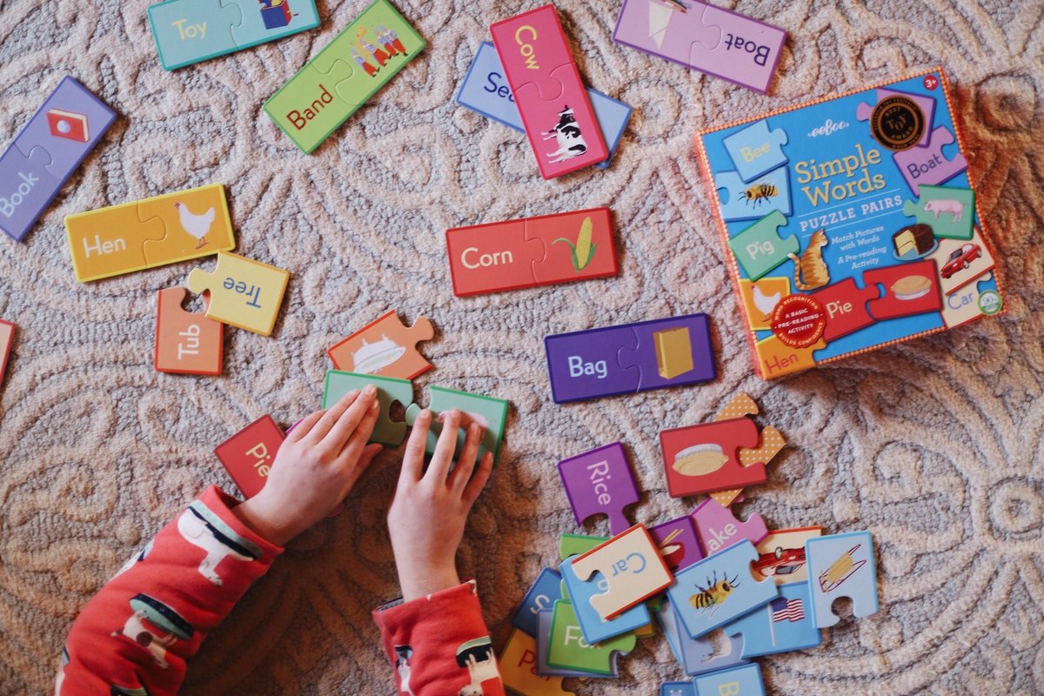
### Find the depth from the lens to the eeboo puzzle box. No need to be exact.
Approximately 29 inches.

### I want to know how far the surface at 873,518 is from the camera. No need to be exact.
Approximately 31 inches.

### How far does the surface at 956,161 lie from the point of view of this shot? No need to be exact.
Approximately 29 inches.

